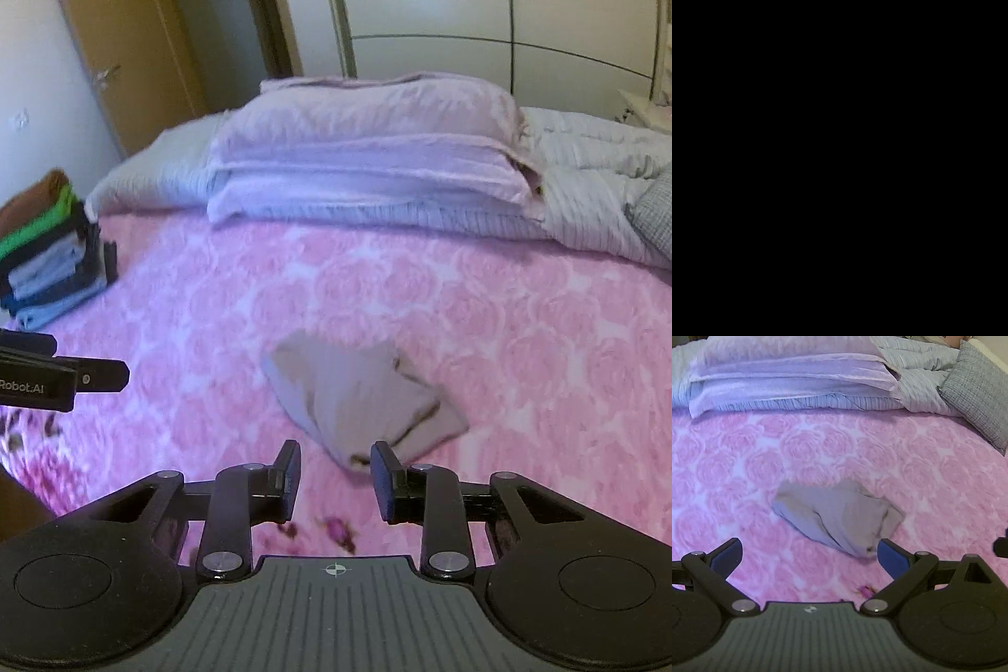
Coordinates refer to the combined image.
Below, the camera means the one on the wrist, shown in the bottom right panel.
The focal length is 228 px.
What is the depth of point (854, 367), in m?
0.662
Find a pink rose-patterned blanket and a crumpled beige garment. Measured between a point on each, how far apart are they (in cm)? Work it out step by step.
Pink rose-patterned blanket: pixel (701, 481), depth ≈ 60.3 cm
Crumpled beige garment: pixel (837, 517), depth ≈ 52.1 cm
Offset in the image plane ≈ 38.5 cm
Depth offset = 60.3 − 52.1 = 8.2 cm
Straight-line distance = √(offset in the image plane² + depth offset²) = √(38.5² + 8.2²) = 39.4 cm
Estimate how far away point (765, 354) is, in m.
0.639
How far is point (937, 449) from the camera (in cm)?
71.6
